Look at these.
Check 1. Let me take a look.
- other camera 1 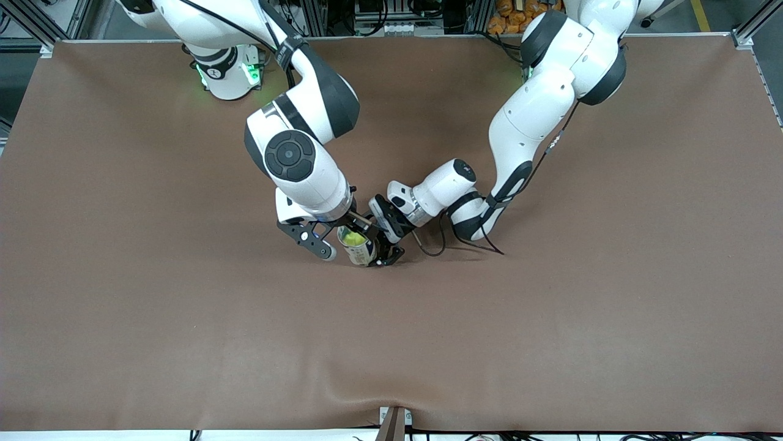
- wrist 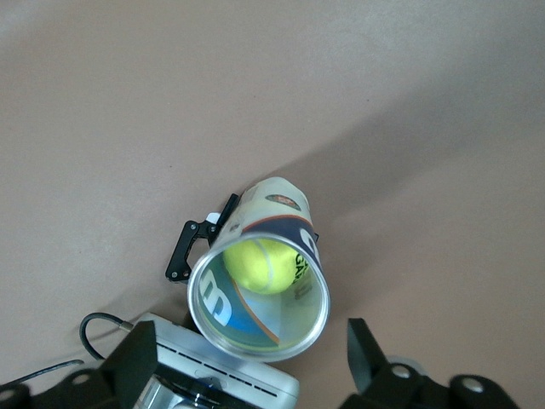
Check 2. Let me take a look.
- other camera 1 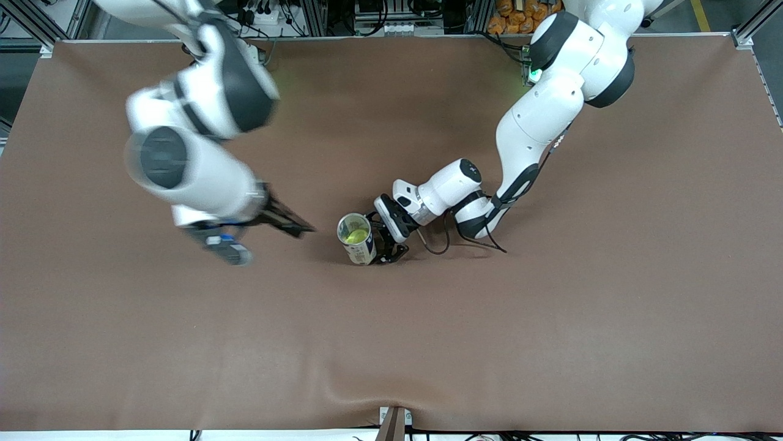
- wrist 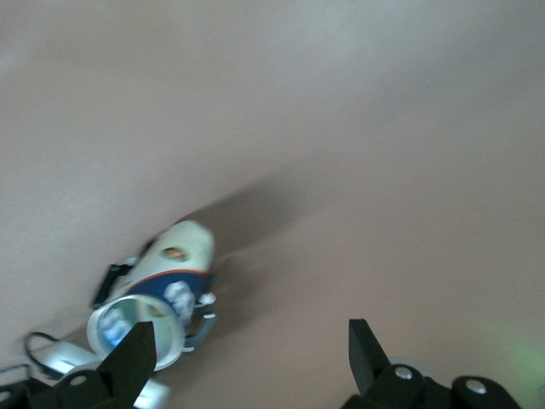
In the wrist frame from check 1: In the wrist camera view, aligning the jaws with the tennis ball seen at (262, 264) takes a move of 0.3 centimeters right and 0.8 centimeters up.
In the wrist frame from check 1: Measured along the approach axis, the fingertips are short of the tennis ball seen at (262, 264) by 7.9 centimeters.
